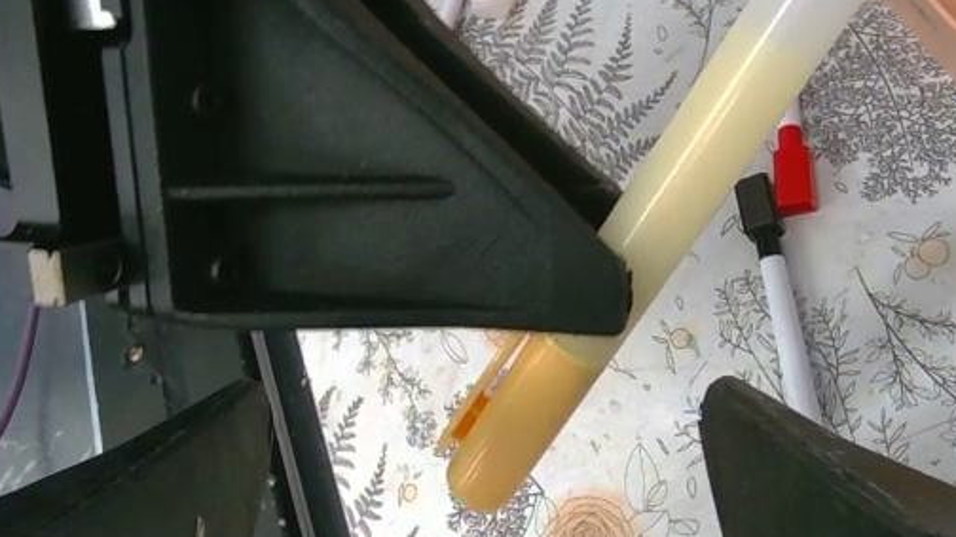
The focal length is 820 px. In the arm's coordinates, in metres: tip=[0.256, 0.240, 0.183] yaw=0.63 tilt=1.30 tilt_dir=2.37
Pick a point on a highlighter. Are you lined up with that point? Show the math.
Highlighter: pixel (545, 369)
Going straight down, the gripper lands at: (490, 397)
Offset right in the picture ≈ 0.013 m
Offset up in the picture ≈ 0.003 m
Picture right, in the arm's axes = (cos(yaw), sin(yaw)) = (cos(0.63), sin(0.63)) = (0.808, 0.589)
Picture up, in the arm's axes = (-sin(yaw), cos(yaw)) = (-0.589, 0.808)
Move = offset right · picture right + offset up · picture up = 0.013 · (0.808, 0.589) + 0.003 · (-0.589, 0.808) = (0.009, 0.010) m
Target = tip + move = (0.256, 0.240) + (0.009, 0.010) = (0.265, 0.250) m
Distance to move = √(0.009² + 0.010²) = 0.013 m
Lined up (within 0.02 m)? 0.013 < 0.02, so yes
